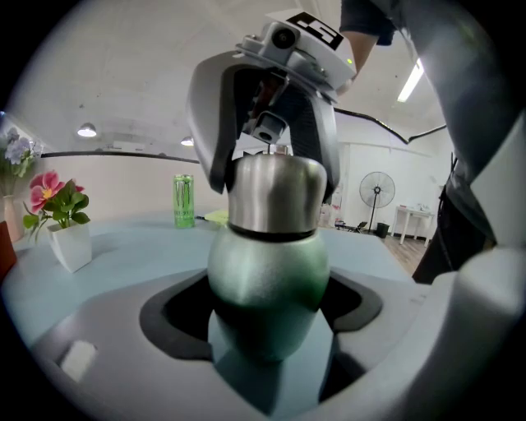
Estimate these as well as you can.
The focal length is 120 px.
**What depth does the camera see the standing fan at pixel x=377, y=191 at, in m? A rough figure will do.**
Approximately 2.16 metres.

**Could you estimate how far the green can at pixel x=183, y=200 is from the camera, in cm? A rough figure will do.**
Around 30 centimetres.

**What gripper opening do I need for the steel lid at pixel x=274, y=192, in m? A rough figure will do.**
It measures about 0.06 metres.

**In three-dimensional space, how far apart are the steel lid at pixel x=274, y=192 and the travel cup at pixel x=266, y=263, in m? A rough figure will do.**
0.04 metres

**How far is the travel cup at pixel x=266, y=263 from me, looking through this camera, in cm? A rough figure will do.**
The depth is 6 centimetres.

